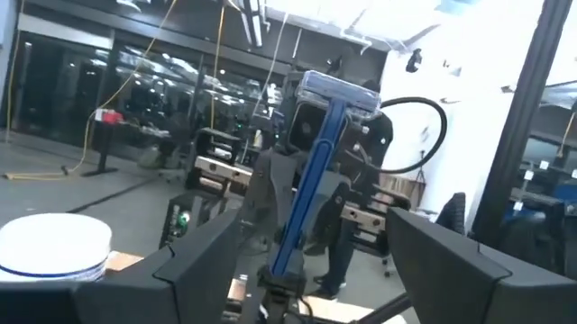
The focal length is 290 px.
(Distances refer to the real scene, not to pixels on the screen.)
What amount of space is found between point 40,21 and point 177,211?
4004mm

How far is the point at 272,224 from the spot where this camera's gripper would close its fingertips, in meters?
0.081

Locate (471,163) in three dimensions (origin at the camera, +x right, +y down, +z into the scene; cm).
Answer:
(223.6, -1.8, 357.0)

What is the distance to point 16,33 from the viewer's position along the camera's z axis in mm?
4090

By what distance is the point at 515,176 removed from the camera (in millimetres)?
552

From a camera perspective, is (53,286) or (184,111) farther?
(184,111)

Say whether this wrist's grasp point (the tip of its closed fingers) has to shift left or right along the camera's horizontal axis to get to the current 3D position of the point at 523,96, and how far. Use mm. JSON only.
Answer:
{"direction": "right", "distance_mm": 428}

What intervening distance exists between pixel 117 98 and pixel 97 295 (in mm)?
5033

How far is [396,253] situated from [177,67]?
479.6 cm

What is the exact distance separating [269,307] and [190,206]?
1.931m

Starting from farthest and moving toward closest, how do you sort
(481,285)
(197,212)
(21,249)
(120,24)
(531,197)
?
(120,24) > (531,197) > (197,212) > (21,249) > (481,285)

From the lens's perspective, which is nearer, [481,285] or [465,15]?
[481,285]

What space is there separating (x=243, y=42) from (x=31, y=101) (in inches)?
126.02

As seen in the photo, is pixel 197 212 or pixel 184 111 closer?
pixel 197 212

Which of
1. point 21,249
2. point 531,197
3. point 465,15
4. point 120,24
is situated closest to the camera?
point 21,249

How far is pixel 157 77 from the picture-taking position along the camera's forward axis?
14.099 feet

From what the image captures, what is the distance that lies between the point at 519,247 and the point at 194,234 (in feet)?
6.554

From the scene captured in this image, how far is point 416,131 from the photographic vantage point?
15.016 ft

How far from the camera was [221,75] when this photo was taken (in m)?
4.421

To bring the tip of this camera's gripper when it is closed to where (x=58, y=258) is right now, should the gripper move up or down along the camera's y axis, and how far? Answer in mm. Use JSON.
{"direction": "down", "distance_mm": 81}

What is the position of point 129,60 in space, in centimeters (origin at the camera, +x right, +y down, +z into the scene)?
(-236.7, -153.3, 425.9)

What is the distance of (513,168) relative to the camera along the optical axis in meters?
0.550

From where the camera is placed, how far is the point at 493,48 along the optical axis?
136.71 inches

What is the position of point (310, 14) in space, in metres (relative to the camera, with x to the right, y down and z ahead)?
(0.286, -2.126, 4.113)

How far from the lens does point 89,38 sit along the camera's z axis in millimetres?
4197

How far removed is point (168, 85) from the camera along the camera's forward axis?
431.3cm

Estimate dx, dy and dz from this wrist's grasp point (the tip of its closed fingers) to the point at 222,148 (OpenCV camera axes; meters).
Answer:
(-0.067, -0.033, 0.136)
